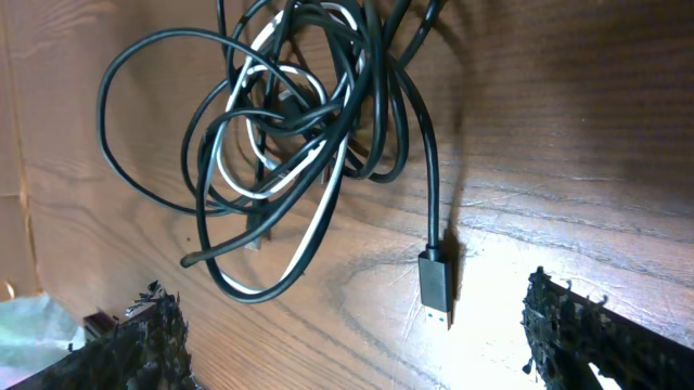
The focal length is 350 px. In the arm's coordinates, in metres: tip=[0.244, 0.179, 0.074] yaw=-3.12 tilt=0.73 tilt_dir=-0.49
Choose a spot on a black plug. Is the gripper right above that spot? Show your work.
Black plug: at (435, 284)
Spot straight below the gripper: (461, 253)
Offset right in the picture ≈ -0.010 m
Offset up in the picture ≈ -0.016 m
Picture right, in the arm's axes = (cos(yaw), sin(yaw)) = (cos(-3.12), sin(-3.12)) = (-1.000, -0.022)
Picture up, in the arm's axes = (-sin(yaw), cos(yaw)) = (0.022, -1.000)
Move = offset right · picture right + offset up · picture up = -0.010 · (-1.000, -0.022) + (-0.016) · (0.022, -1.000) = (0.010, 0.016) m
Goal = tip + move = (0.244, 0.179) + (0.010, 0.016) = (0.254, 0.195) m
Distance to move = √(0.010² + 0.016²) = 0.019 m
Lined up (within 0.02 m)? 0.019 < 0.02, so yes
